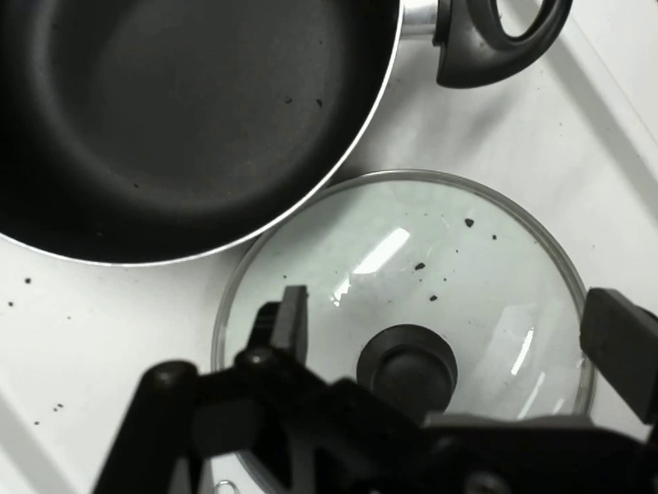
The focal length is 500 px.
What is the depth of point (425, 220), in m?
0.334
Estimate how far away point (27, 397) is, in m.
0.345
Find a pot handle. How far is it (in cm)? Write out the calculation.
Pixel: (486, 55)
Edges: (434, 44), (551, 44)
Apparent size = 551 - 434 = 117 px
Real size ≈ 5.4 cm
Distance from the camera = focal length × real size / apparent size = 500 × 5.4 / 117 = 23.1 cm
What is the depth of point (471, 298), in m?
0.337
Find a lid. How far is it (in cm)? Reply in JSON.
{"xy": [446, 290], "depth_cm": 33.7}
